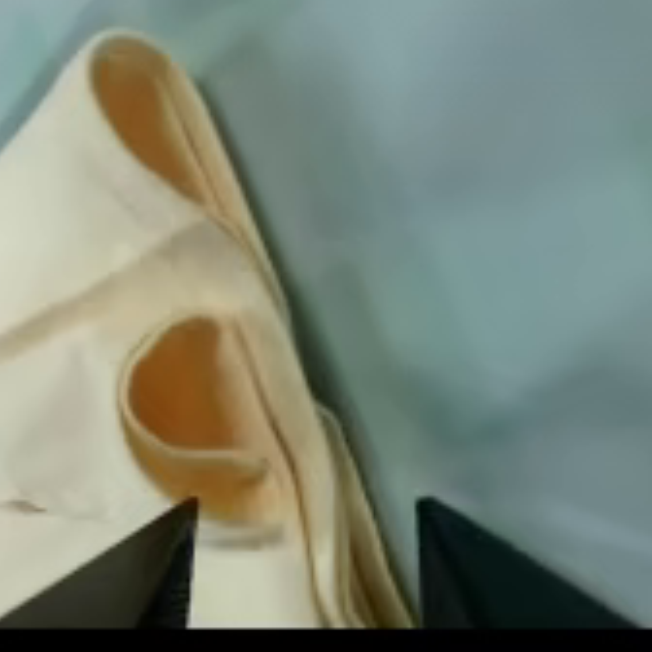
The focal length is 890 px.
Between the spot at <265, 192> and the spot at <440, 238>, the one more in the foreground is the spot at <440, 238>.
Between the spot at <36, 40> and the spot at <293, 110>, the one more in the foreground is the spot at <293, 110>.
Between the spot at <304, 199> and the spot at <533, 203>, the one more in the foreground is the spot at <533, 203>.
Seen from the camera, the spot at <622, 64> lies at a depth of 0.125 m.
Measured in 3D, the distance from the spot at <533, 203> to the spot at <265, 192> is 0.063 m.
